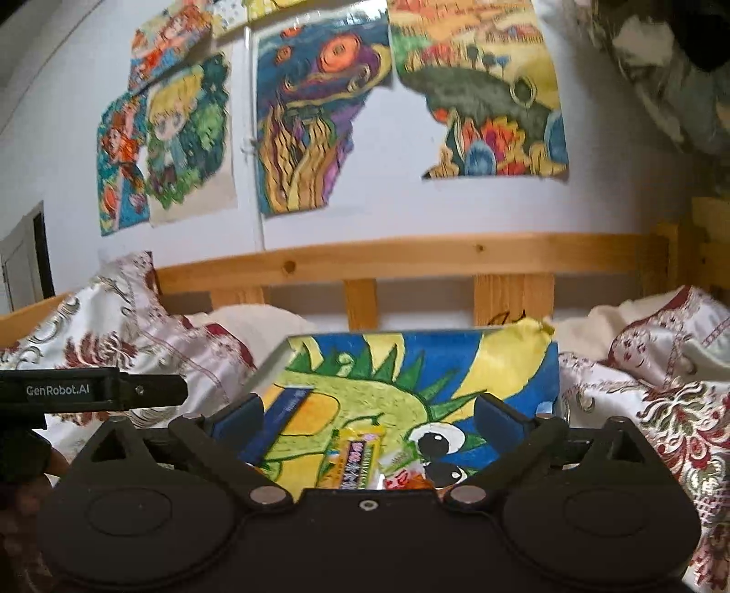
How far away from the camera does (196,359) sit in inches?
18.22

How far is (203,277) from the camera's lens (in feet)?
1.855

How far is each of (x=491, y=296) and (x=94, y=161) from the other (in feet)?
3.431

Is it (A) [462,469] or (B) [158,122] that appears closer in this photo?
(A) [462,469]

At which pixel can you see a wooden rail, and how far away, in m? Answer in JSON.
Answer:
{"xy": [410, 255], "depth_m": 0.463}

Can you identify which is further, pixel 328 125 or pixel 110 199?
pixel 110 199

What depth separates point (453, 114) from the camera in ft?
1.476

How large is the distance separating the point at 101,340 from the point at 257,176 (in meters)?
0.384

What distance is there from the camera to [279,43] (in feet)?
1.539

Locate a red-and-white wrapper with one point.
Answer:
(404,476)

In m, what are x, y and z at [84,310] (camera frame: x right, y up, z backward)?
(-0.466, 0.008, -0.416)

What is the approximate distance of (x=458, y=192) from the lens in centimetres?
48.6

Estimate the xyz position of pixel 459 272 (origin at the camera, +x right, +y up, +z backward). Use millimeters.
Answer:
(123, 58, -451)

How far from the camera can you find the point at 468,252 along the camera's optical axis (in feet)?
1.448

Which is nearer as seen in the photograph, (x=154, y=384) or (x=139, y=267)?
(x=154, y=384)

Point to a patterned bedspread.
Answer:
[675,388]

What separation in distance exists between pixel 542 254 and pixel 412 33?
0.416m

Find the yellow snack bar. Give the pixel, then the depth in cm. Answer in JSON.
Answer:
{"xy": [355, 460], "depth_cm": 28.9}

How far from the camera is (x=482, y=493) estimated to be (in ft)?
0.180

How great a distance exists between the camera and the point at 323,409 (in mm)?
379
